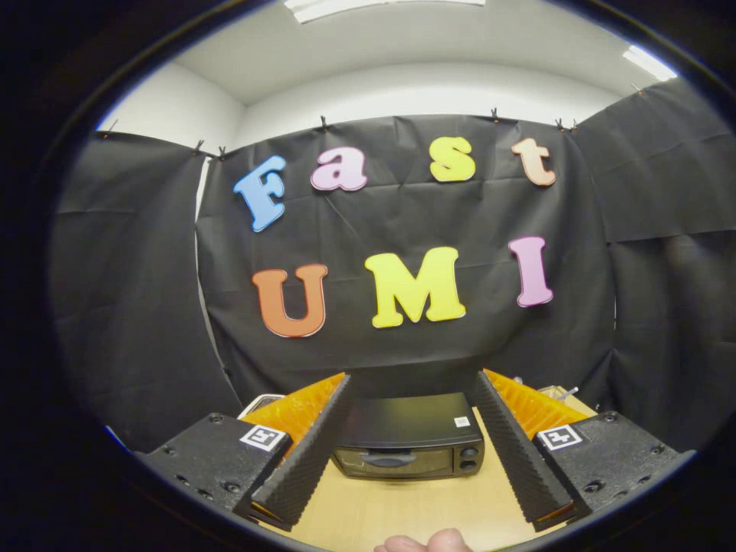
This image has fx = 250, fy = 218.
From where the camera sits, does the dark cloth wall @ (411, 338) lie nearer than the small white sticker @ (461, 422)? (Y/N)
N
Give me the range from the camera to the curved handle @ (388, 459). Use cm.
~33.7 cm
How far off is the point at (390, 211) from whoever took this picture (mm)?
~920 mm
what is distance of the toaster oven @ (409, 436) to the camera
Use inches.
~15.8 in
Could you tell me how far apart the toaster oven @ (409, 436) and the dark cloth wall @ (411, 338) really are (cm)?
~48.6 cm
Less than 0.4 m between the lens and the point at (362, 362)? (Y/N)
N
